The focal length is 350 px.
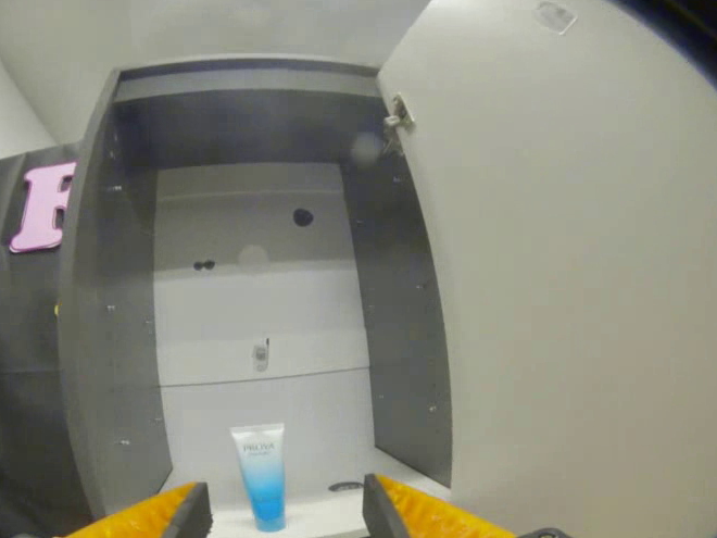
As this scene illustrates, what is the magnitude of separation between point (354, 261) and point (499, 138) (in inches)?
17.33

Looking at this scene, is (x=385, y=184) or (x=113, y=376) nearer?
(x=113, y=376)

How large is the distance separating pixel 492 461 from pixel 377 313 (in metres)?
0.33

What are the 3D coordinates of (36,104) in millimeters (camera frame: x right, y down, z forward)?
(-2146, -1543, 1412)

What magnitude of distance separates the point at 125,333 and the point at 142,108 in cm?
36.5

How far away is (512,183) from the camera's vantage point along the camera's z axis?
266mm

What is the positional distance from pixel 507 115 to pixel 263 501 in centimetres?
47.0

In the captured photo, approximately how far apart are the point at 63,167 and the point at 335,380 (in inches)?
43.67

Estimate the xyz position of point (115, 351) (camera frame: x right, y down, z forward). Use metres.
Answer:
(-0.273, 0.100, 0.312)

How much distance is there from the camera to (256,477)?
27.0 centimetres

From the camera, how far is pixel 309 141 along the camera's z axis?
1.977 ft

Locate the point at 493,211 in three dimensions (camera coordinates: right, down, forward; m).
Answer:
(0.122, -0.061, 0.292)

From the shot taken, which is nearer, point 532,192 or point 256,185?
point 532,192

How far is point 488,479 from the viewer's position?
26.0 centimetres

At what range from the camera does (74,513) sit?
0.44m

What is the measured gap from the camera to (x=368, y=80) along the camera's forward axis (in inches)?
18.92

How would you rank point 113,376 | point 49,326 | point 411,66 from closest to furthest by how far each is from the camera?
point 113,376, point 411,66, point 49,326

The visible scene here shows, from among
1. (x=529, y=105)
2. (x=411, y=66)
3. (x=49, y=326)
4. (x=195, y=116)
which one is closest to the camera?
(x=529, y=105)

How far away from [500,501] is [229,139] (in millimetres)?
688

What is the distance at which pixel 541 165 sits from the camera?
0.763 feet

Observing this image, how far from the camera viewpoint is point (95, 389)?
23.6 cm

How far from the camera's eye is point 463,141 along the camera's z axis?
319 millimetres

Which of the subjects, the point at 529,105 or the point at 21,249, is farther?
the point at 21,249
